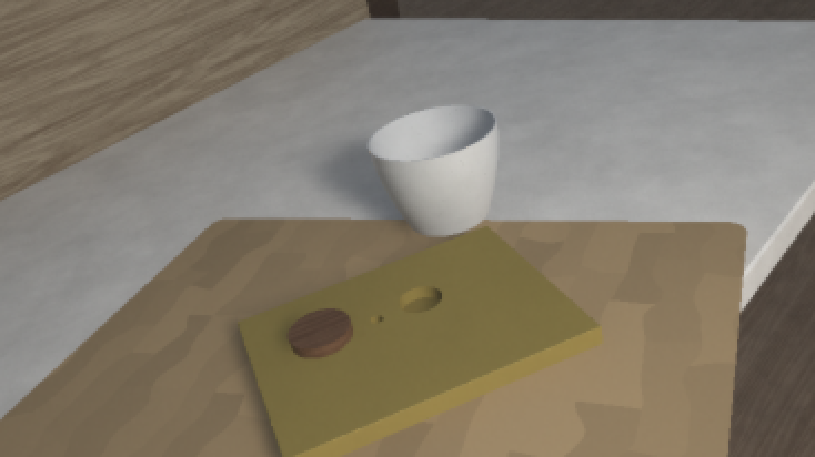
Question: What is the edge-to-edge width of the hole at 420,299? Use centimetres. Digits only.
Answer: 3

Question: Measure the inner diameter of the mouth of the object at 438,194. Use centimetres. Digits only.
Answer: 10

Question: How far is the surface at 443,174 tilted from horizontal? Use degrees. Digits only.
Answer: 83

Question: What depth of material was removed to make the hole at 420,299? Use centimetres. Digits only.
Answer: 1

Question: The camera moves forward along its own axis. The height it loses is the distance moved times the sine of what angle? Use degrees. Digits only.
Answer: 28

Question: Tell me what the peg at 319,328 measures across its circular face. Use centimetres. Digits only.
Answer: 4

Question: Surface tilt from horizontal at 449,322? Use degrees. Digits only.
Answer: 0

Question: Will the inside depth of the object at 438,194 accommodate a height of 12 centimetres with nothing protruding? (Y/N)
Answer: N

